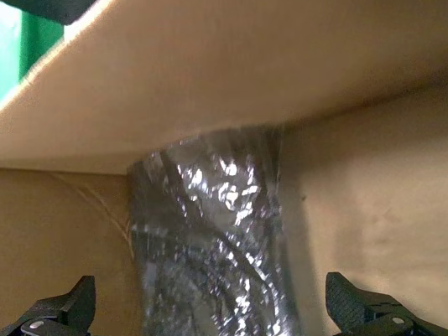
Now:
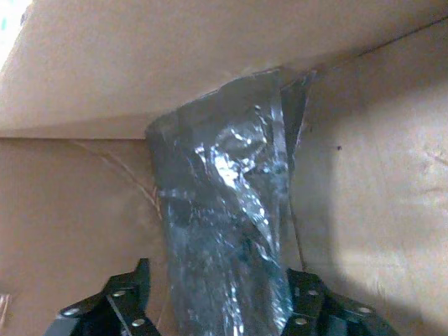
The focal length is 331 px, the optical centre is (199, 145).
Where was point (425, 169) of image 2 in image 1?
[375, 224]
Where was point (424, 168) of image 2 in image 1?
[374, 223]
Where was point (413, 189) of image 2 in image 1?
[364, 240]
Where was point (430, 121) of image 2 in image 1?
[380, 182]
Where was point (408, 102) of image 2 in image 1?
[362, 164]
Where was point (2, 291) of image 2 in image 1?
out of view
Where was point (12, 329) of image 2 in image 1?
out of view
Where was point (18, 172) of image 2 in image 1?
out of view
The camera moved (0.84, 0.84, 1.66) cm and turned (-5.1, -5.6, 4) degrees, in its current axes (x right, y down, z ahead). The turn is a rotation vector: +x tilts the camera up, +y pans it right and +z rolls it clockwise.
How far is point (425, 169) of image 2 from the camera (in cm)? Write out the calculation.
Same point in image 1: (375, 224)
Lens distortion: small
Without the rotation = (375, 224) rotated by (5.1, 5.6, -4) degrees = (420, 183)
Disparity in y = 183 - 169 = 14 px
Pixels from centre = 183 - 145 = 38 px
Depth = (focal length * move down - pixels from centre * move ahead) / disparity = (331 * 0.84 - 38 * 1.66) / 14 = (278.04 - 63.08) / 14 = 214.96 / 14 = 15.4 cm
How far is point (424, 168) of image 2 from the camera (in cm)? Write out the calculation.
Same point in image 1: (374, 223)
Lens distortion: small
Without the rotation = (374, 223) rotated by (5.1, 5.6, -4) degrees = (419, 182)
Disparity in y = 182 - 168 = 14 px
Pixels from centre = 182 - 145 = 37 px
Depth = (focal length * move down - pixels from centre * move ahead) / disparity = (331 * 0.84 - 37 * 1.66) / 14 = (278.04 - 61.42) / 14 = 216.62 / 14 = 15.5 cm
